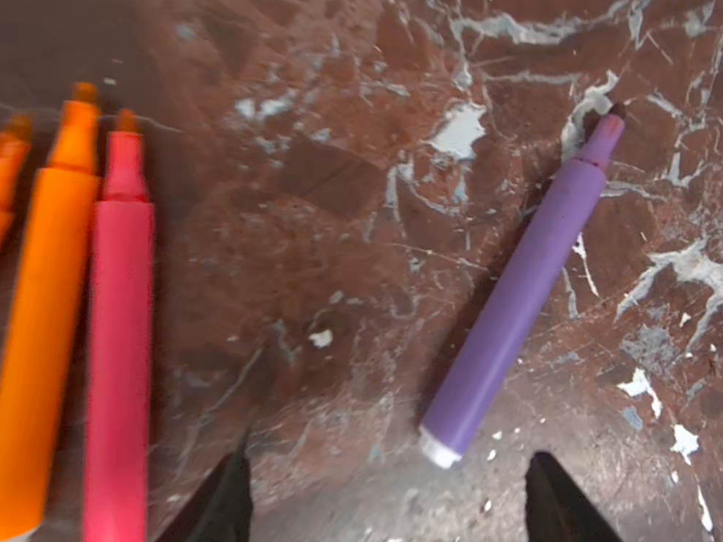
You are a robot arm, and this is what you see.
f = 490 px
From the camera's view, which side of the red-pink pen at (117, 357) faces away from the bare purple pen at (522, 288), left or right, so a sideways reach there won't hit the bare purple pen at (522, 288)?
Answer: left
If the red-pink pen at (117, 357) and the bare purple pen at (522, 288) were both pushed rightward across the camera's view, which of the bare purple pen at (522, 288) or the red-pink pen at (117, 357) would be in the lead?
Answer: the bare purple pen
